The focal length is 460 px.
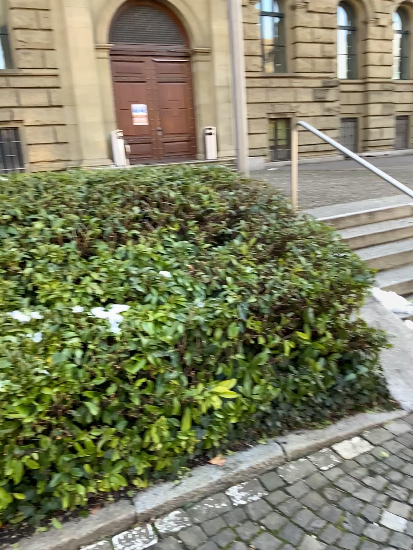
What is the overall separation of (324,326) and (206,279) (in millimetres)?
715

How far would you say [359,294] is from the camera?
268 centimetres

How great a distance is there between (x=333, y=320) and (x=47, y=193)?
77.4 inches

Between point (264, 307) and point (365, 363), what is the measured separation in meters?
0.78

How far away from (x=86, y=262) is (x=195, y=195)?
1097 millimetres

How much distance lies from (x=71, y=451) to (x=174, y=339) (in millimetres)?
686

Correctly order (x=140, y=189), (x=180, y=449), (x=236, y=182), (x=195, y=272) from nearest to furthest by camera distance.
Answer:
(x=180, y=449) → (x=195, y=272) → (x=140, y=189) → (x=236, y=182)

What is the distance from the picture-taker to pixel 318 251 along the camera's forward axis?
9.25 feet

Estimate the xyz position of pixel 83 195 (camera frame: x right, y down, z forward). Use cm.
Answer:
(-81, -49, 303)

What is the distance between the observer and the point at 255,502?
2.16m

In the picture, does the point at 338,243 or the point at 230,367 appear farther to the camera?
the point at 338,243

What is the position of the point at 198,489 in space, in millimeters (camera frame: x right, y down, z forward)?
(-37, 1068, 2199)

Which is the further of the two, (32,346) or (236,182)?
(236,182)

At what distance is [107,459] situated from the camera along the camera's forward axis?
2.12 m

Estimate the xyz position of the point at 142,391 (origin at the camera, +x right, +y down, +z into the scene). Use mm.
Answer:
(-300, 576, 2148)

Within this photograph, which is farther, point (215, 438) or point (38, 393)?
point (215, 438)

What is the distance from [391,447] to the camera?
250 cm

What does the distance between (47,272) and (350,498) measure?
1.86 metres

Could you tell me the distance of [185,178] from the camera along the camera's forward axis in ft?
11.7

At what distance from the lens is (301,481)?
2.27 meters

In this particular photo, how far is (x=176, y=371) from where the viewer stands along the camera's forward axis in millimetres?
2203

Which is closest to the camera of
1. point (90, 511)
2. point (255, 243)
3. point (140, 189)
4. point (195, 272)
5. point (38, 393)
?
point (38, 393)

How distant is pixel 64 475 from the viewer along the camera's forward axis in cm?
205
